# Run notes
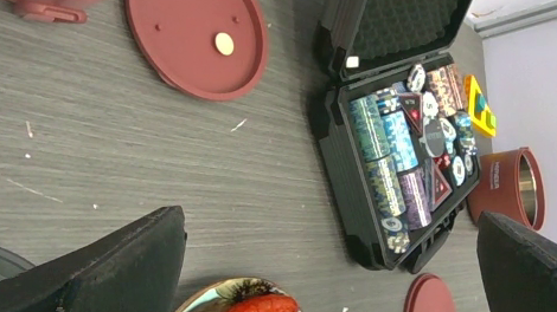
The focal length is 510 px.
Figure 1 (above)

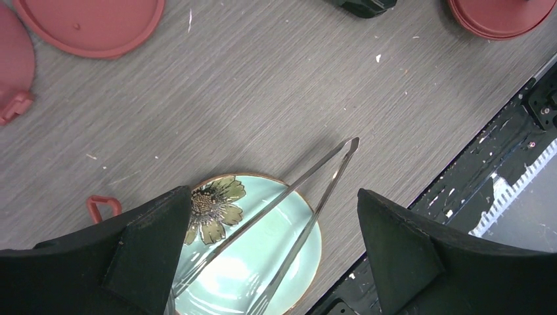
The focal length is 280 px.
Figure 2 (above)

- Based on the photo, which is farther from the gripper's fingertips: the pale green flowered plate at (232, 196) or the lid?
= lid
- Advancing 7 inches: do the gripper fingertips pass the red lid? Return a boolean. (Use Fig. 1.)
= false
